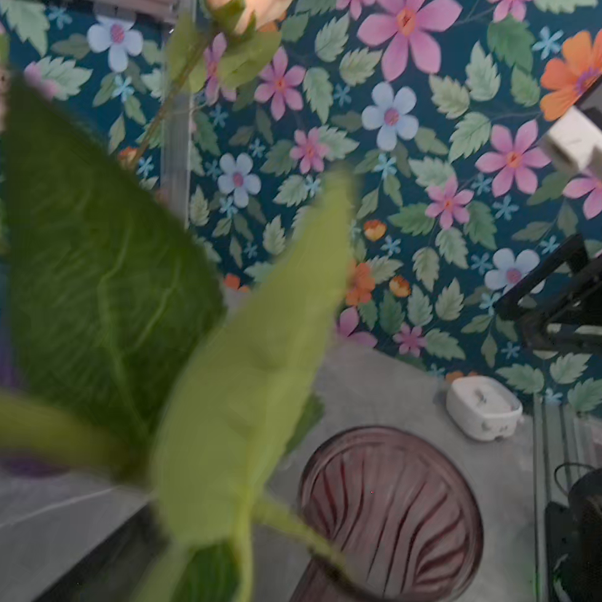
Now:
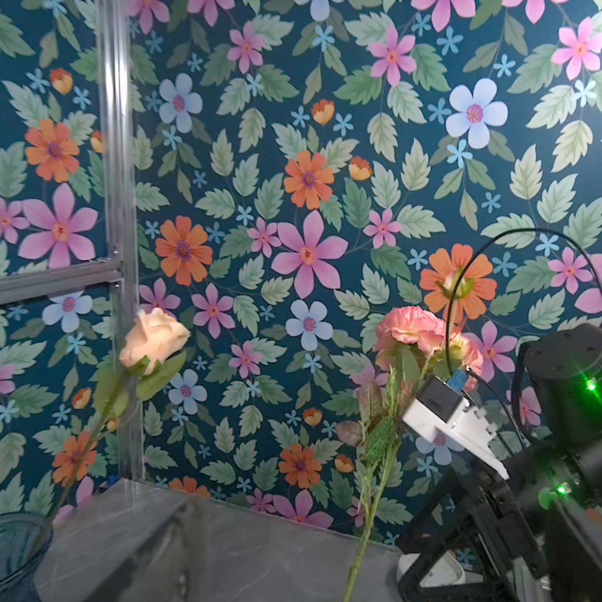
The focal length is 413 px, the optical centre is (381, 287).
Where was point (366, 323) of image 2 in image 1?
[460, 123]
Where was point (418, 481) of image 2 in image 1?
[477, 318]
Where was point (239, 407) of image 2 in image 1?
[294, 206]
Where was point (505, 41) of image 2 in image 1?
out of view
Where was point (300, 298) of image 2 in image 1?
[386, 80]
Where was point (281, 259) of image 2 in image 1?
[372, 24]
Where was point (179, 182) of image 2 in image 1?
out of view
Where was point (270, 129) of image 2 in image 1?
out of view
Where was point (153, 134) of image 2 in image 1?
out of view
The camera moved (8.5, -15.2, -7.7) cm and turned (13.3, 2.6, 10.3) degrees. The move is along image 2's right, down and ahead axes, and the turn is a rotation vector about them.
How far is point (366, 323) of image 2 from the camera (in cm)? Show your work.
In image 1: (460, 123)
Lens distortion: small, but non-square pixels can throw off triangulation
Estimated depth ≈ 71.4 cm
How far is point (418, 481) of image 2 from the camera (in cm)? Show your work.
In image 1: (477, 318)
Lens distortion: small, but non-square pixels can throw off triangulation
Estimated depth ≈ 75.0 cm
